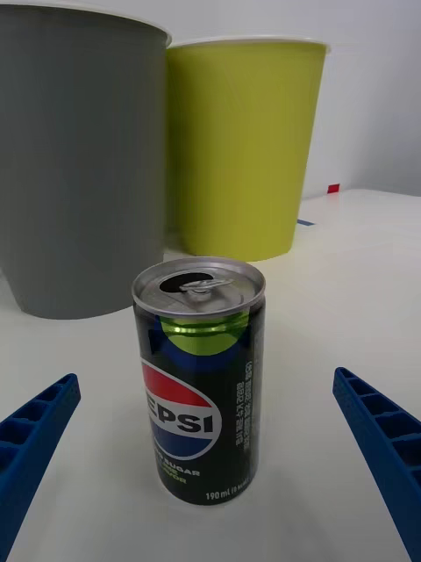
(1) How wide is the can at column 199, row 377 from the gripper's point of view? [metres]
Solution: Close to 0.048 metres.
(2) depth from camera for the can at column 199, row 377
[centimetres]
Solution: Its depth is about 12.4 centimetres.
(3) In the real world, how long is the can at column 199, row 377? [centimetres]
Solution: Maybe 11.3 centimetres.
